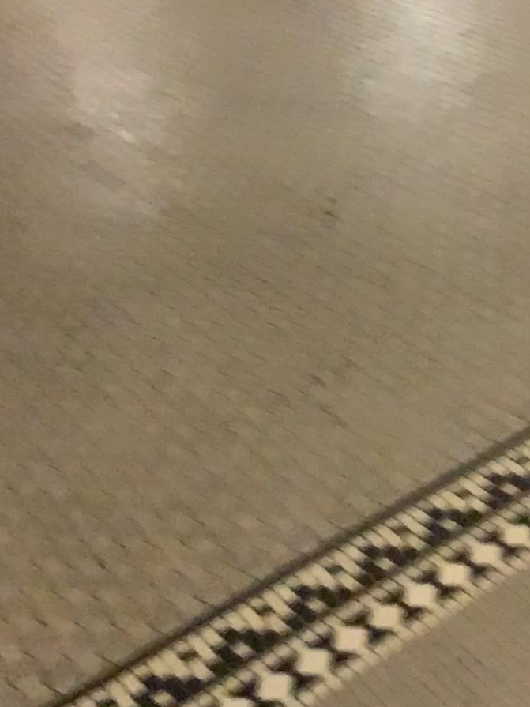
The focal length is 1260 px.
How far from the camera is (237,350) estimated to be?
93.8 inches

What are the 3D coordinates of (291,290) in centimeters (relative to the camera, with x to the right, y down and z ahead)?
(5, -13, 253)

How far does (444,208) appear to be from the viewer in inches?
108

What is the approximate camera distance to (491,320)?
236 cm

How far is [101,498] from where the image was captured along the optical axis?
6.79 feet

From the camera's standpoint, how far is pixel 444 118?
3143 mm

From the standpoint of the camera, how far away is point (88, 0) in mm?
4199

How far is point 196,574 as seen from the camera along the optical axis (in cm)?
190

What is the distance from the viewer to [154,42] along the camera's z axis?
12.5 ft

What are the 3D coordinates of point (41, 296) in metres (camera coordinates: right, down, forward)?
(-0.46, -0.12, 2.63)

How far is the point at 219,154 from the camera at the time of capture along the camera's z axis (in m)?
3.09

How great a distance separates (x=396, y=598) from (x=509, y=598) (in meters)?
0.16

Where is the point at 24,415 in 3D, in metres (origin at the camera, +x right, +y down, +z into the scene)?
(-0.43, 0.11, 2.29)
